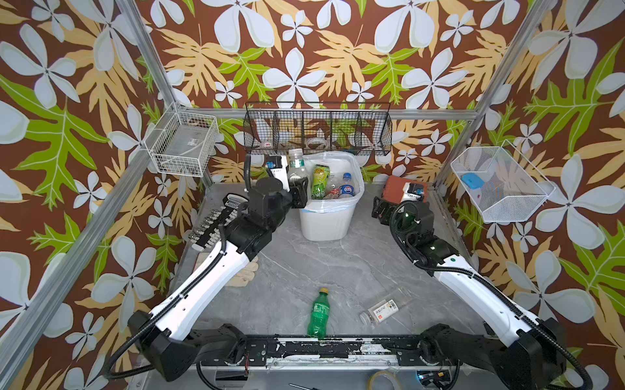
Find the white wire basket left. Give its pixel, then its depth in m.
(182, 143), 0.863 m
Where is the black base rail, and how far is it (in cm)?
(431, 349), 66.2 cm
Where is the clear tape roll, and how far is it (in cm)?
(313, 143), 99.8 cm
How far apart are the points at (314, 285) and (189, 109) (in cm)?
84.1
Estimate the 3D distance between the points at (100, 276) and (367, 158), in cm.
105.0
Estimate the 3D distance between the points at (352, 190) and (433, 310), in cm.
51.4
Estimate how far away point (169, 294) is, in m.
0.92
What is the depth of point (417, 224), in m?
0.55
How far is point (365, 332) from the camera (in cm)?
80.1
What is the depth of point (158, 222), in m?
0.86
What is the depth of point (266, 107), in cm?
93.1
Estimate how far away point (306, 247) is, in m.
1.00
